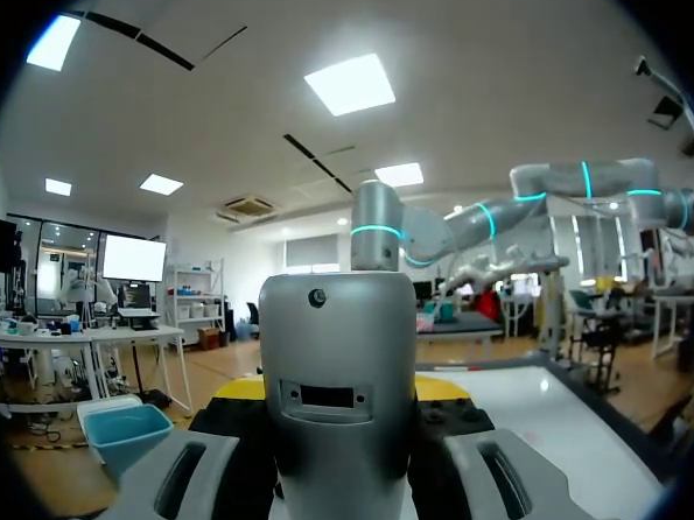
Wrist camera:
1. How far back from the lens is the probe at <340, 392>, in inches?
roughly 2.5in
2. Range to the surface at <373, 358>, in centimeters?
roughly 6.4cm
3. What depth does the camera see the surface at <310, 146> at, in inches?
roughly 101.0in
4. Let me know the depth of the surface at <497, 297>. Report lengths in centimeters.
roughly 385.4cm
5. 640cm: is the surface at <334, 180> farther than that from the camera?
no
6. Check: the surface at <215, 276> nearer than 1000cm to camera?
yes
